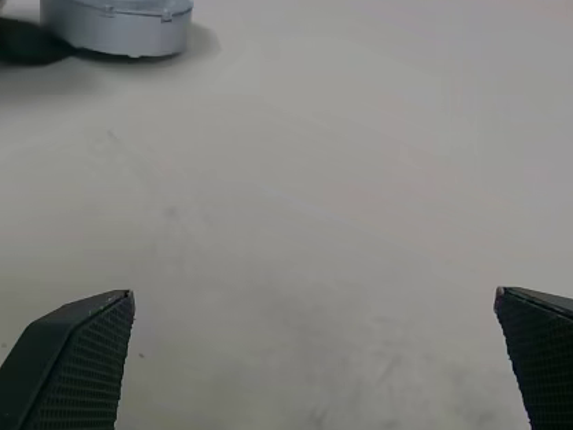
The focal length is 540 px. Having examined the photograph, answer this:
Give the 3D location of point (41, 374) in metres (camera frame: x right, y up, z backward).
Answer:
(-0.031, -0.020, -0.065)

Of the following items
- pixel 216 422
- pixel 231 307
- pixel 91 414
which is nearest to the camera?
pixel 91 414

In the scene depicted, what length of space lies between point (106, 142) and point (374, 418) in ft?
0.58

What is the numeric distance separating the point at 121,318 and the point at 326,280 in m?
0.11

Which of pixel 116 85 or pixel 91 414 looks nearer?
pixel 91 414

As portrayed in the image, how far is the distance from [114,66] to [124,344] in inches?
10.03

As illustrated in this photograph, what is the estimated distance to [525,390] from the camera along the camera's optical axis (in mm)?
94

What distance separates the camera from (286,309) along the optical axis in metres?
0.19

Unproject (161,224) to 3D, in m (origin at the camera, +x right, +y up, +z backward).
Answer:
(-0.050, -0.004, -0.216)

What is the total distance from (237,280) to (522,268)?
0.11m

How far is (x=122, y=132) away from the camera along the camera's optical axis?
0.870ft

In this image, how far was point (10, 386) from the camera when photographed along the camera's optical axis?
63 millimetres

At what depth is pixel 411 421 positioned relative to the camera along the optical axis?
0.16m

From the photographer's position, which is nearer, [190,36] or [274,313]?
[274,313]

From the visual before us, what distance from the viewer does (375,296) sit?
0.20 m

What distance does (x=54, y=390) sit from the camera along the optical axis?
0.212ft

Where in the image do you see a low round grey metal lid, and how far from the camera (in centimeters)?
(118,8), 30.2 centimeters

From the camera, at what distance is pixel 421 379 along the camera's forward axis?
17.2 cm
